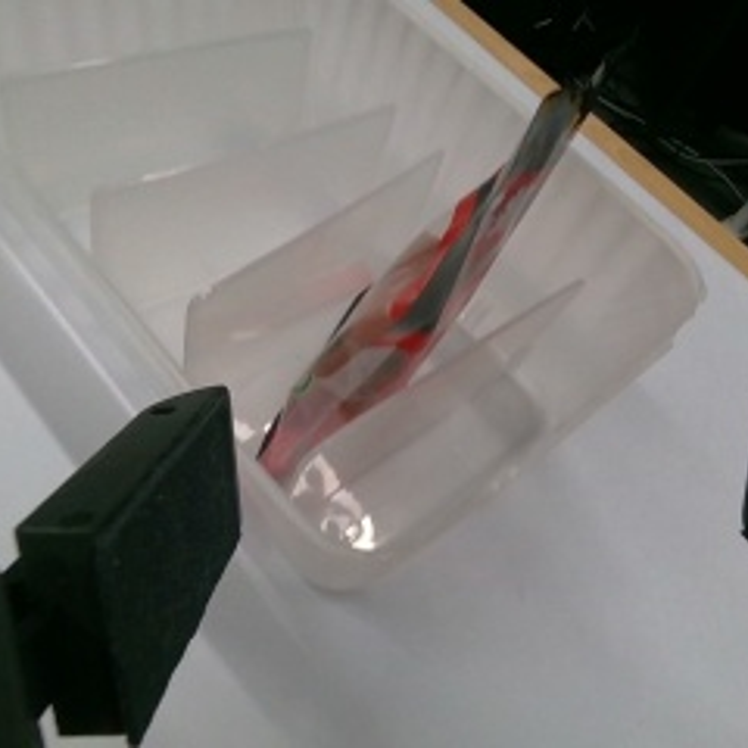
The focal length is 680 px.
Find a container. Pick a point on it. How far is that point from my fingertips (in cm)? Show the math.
Where the fingertips would meet: at (485, 413), depth ≈ 11.2 cm
Container: at (138, 129), depth ≈ 25.7 cm
Forward = object depth − fingertip depth = 25.7 − 11.2 = 14.5 cm
Right of the fingertips ≈ -12.1 cm
Down from the fingertips ≈ -10.0 cm
Distance = √(forward² + right² + down²) = √(14.5² + (-12.1)² + (-10.0)²) = 21.4 cm
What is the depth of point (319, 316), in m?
0.27
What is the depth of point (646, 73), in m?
1.92
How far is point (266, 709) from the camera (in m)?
0.19
